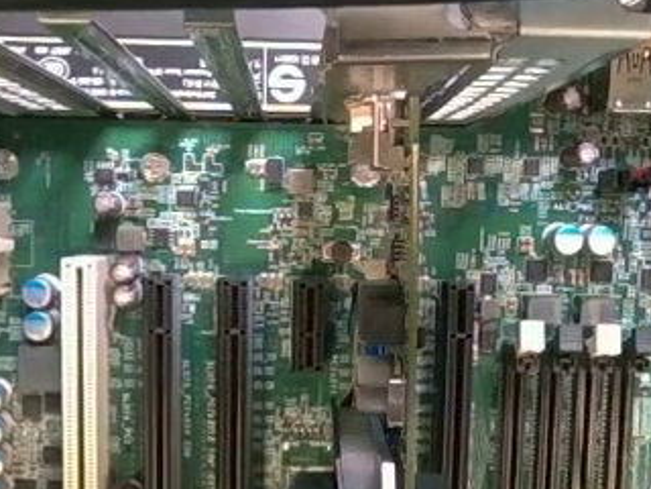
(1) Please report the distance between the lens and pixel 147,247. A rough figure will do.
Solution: About 22 cm.
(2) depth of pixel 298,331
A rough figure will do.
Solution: About 22 cm.
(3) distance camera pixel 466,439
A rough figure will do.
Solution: That's 22 cm.
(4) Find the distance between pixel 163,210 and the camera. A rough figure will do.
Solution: Roughly 22 cm from the viewpoint.
